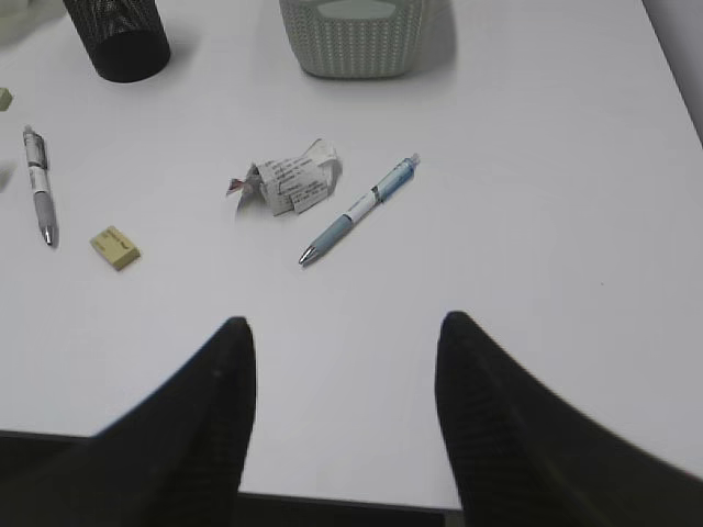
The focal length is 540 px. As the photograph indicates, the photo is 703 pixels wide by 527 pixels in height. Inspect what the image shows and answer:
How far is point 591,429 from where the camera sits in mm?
76

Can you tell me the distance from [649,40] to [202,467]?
617 mm

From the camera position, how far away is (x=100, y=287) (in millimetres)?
398

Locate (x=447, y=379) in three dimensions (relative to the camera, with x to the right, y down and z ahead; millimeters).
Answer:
(19, 28, 111)

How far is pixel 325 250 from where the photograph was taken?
411 mm

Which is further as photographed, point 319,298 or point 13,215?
point 13,215

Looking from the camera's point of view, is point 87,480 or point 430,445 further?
point 430,445

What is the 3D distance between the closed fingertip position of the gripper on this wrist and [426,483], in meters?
0.23

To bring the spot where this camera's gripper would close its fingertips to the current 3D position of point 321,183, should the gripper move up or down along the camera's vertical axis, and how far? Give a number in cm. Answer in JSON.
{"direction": "up", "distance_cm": 7.3}

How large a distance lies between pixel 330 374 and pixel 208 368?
10.64 inches

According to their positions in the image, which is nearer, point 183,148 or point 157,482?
point 157,482

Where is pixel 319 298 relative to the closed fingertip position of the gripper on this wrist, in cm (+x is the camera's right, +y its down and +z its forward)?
(-2.4, 1.4, 26.7)

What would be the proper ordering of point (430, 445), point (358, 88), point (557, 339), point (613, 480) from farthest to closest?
1. point (358, 88)
2. point (557, 339)
3. point (430, 445)
4. point (613, 480)

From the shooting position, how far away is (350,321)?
1.236ft

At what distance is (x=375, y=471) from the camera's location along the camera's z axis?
32.1cm

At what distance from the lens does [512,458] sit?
75mm

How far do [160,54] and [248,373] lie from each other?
0.51 m

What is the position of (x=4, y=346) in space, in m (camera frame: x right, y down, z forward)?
(-0.239, 0.071, 0.373)

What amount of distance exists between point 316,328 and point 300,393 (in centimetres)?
4.6

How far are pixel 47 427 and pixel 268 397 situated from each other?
0.453 feet

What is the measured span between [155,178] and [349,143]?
16.9 centimetres

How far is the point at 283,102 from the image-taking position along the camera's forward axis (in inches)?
20.10

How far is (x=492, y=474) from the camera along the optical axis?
8.4 centimetres

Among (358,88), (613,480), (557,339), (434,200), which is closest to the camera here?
(613,480)

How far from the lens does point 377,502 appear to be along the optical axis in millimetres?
312

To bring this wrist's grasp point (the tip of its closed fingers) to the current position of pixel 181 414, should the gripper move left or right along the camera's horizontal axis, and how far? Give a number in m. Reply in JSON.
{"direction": "left", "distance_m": 0.024}

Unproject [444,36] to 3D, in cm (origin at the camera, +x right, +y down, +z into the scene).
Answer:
(9.4, -21.5, 56.2)
